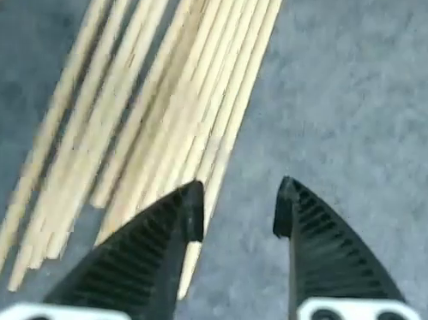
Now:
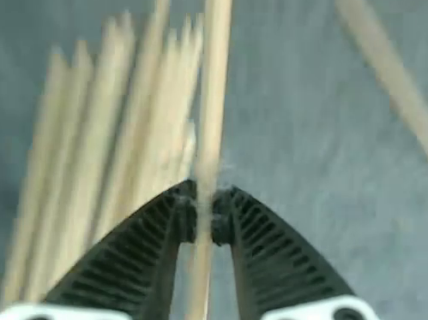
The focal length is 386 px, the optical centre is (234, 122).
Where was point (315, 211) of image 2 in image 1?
[361, 109]
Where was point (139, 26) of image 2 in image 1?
out of view
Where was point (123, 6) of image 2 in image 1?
out of view
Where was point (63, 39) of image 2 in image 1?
out of view
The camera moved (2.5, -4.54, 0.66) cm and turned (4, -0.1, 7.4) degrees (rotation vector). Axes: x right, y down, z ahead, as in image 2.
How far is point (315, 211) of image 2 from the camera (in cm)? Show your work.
Same point in image 1: (361, 109)
Lens distortion: small
With the camera's turn undone = (361, 109) rotated by (-4, 0.1, -7.4) degrees = (361, 120)
Disparity in y = 120 - 211 = -91 px
Pixels from centre = 120 - 122 = -2 px
Depth = (focal length * move down - pixels from centre * move ahead) / disparity = (386 * (-4.54) - (-2) * 0.66) / (-91) = (-1752.44 - (-1.32)) / (-91) = -1751.12 / (-91) = 19.2 cm
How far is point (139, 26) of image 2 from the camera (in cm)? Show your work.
Same point in image 1: out of view, so can't triangulate
Depth by eye: about 19.5 cm
